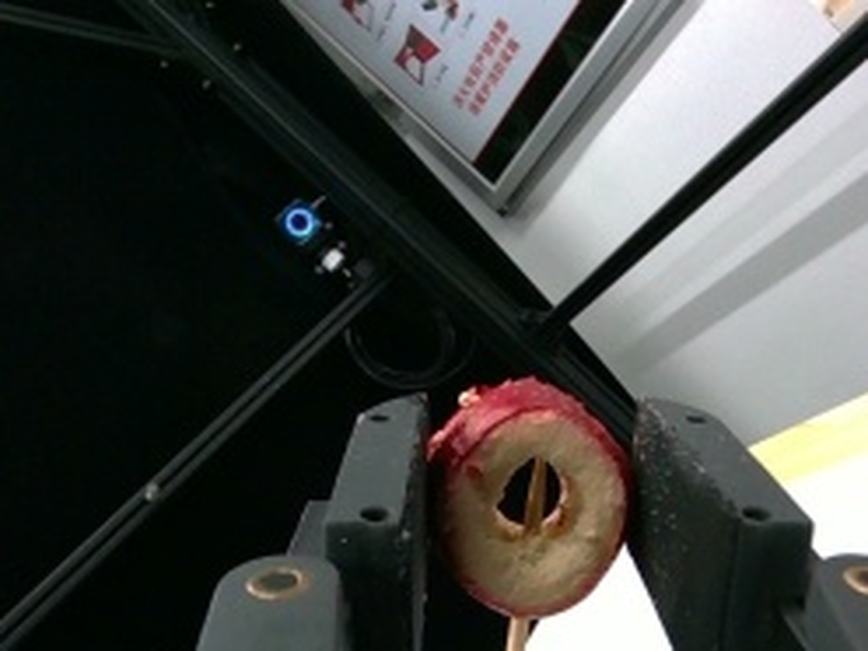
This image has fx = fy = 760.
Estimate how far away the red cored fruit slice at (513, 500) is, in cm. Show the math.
Real size ~ 2.6 cm
Endpoints: (440, 511), (623, 485)
Size in the image = sqrt((623 - 440)**2 + (511 - 485)**2) = 185 px
Distance from the camera = focal length * real size / size in the image = 760 * 2.6 / 185 = 10.7 cm
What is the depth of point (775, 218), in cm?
149.4
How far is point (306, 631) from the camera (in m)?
0.063
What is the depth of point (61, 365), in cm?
128.6
